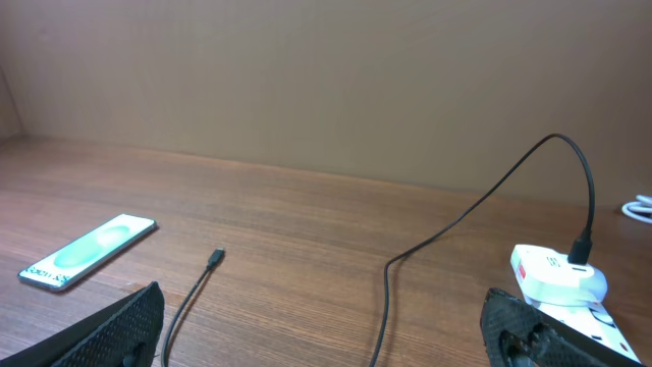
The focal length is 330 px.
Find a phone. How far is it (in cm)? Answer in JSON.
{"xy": [53, 274], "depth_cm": 36.8}
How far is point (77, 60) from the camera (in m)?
0.74
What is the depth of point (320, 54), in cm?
57.8
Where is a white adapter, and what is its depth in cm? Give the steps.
Pixel: (560, 283)
Endpoints: (556, 304), (560, 254)
Size in the image = sqrt((560 - 556)**2 + (304 - 254)**2) = 50 px
Real size ~ 5.0 cm
Distance from the camera = focal length * real size / size in the image = 330 * 5.0 / 50 = 33.0 cm
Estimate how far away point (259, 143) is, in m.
0.69
